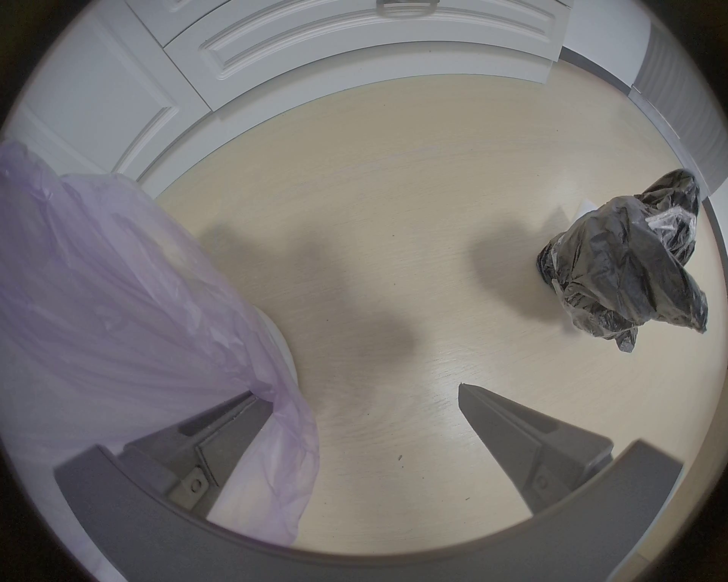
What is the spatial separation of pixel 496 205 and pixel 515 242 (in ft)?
0.15

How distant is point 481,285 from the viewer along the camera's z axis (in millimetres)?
168

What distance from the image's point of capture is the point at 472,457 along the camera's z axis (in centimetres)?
13.1

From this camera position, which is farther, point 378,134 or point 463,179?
point 378,134

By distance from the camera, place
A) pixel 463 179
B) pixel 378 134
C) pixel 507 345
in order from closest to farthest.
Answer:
pixel 507 345
pixel 463 179
pixel 378 134

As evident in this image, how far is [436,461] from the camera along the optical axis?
13.7cm

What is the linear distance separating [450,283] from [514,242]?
0.09 meters

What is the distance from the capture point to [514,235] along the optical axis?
0.564 feet

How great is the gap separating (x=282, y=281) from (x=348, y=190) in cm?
13.1

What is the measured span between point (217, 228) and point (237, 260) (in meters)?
0.09

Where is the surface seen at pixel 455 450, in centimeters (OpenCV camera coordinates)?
(8.3, 14.3, 13.7)

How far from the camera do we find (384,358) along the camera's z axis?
170mm

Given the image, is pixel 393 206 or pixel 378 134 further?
pixel 378 134

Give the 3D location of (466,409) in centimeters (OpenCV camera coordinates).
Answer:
(5.1, 5.8, 8.1)

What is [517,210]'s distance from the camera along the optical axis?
177 millimetres

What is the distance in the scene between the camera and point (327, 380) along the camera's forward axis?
0.570 ft

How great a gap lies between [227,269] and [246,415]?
0.23 metres

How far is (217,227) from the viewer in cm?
25.2

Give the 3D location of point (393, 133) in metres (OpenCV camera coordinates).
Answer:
(0.043, -0.224, 0.232)

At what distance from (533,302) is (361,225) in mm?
192

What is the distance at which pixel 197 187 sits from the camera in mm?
301

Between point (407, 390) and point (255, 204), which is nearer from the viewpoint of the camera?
point (407, 390)

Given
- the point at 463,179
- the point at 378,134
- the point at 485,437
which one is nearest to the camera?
the point at 485,437
